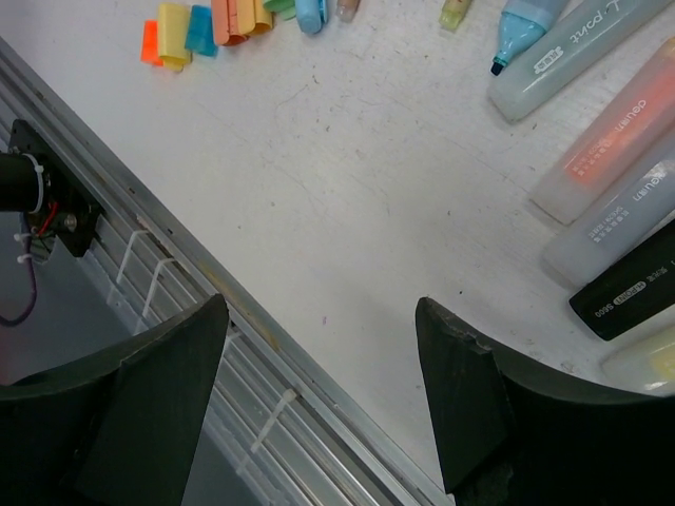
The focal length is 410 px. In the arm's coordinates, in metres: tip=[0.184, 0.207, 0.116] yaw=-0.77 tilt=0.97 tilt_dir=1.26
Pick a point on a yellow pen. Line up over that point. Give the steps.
Yellow pen: pixel (448, 18)
Going straight down, the gripper lands at: (425, 280)
Gap right in the image ≈ 0.015 m
Gap up in the image ≈ 0.137 m
Image right, in the arm's axes = (cos(yaw), sin(yaw)) = (cos(-0.77), sin(-0.77)) = (0.718, -0.696)
Image up, in the arm's axes = (-sin(yaw), cos(yaw)) = (0.696, 0.718)
Move = gap right · image right + gap up · image up = 0.015 · (0.718, -0.696) + 0.137 · (0.696, 0.718) = (0.106, 0.088) m
Goal = tip + move = (0.184, 0.207) + (0.106, 0.088) = (0.290, 0.295) m
Length of the move = √(0.106² + 0.088²) = 0.138 m
Lined up already (within 0.02 m)? 0.138 ≥ 0.02, so no
